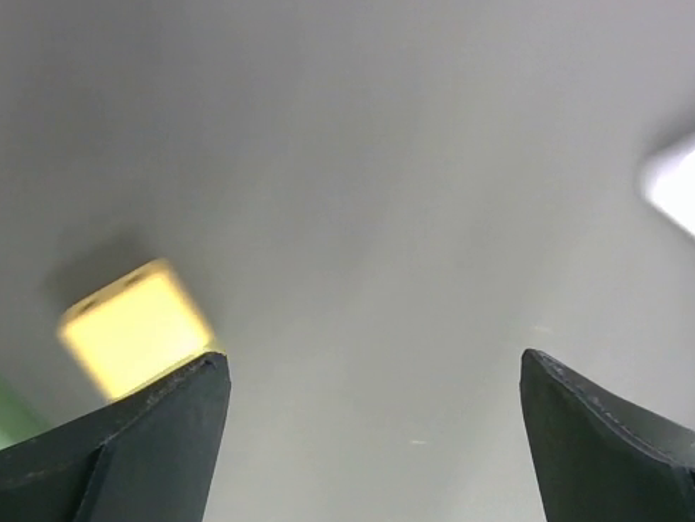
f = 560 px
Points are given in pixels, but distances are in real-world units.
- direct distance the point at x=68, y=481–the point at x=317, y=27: 0.19 metres.
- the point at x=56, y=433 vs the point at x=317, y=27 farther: The point at x=317, y=27.
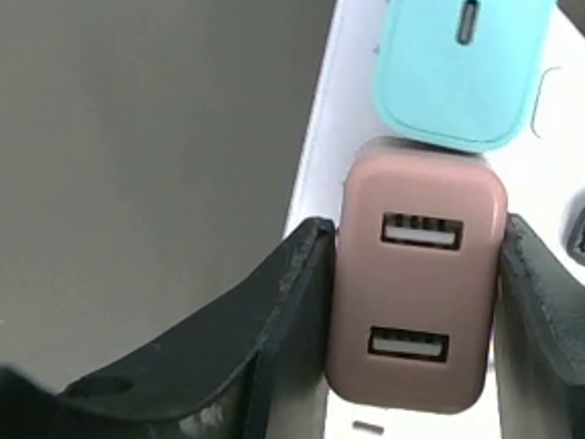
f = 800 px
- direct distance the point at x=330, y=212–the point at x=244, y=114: 0.05 metres.
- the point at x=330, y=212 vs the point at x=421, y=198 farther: The point at x=330, y=212.
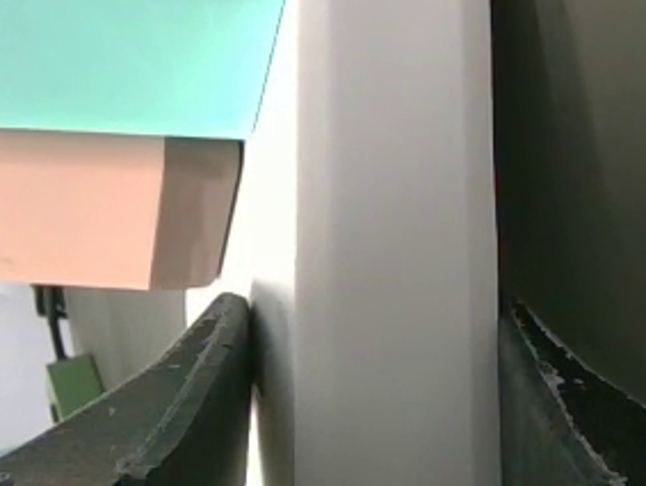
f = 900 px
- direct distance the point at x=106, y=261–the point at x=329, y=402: 0.07 metres.
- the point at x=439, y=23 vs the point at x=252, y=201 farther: The point at x=252, y=201.
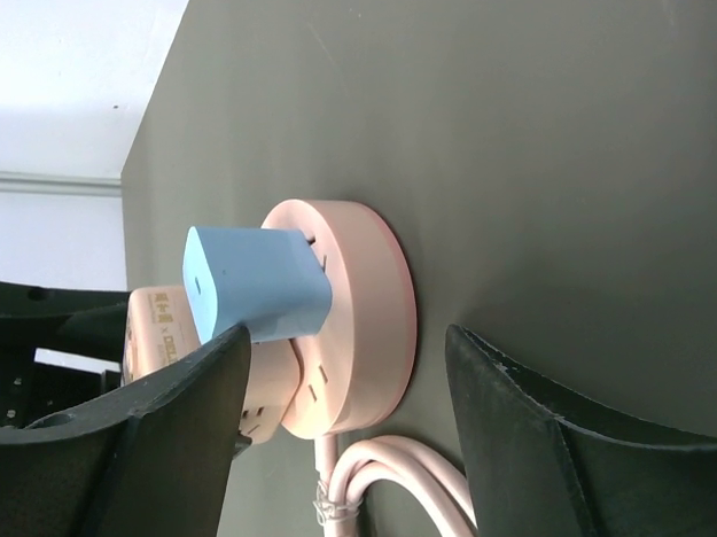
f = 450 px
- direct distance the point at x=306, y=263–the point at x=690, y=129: 0.12 metres.
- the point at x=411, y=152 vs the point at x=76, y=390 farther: The point at x=76, y=390.
